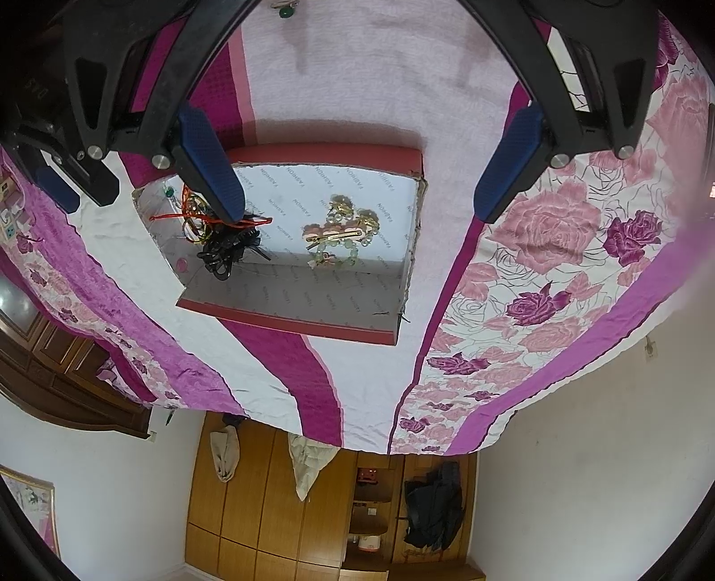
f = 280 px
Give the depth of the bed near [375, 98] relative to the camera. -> From the viewpoint of this photo, the bed near [375, 98] is 15.7 cm away.
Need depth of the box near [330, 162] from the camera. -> The box near [330, 162] sits 16.3 cm from the camera.
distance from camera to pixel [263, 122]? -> Measured from the camera, pixel [263, 122] is 17.8 cm away.
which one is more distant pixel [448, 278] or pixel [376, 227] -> Comparing pixel [448, 278] with pixel [376, 227], the object at greater depth is pixel [448, 278].
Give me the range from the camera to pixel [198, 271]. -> Pixel [198, 271] has a depth from the camera of 32.3 cm.
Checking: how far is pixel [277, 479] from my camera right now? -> Along the camera's viewing axis, pixel [277, 479] is 203.9 cm out.
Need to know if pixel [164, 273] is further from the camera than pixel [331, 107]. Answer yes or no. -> Yes.
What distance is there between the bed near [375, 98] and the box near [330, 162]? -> The distance separating the bed near [375, 98] and the box near [330, 162] is roughly 6.1 cm.
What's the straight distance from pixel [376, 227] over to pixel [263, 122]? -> In the real scene, pixel [376, 227] and pixel [263, 122] are separated by 14.1 cm, point to point.
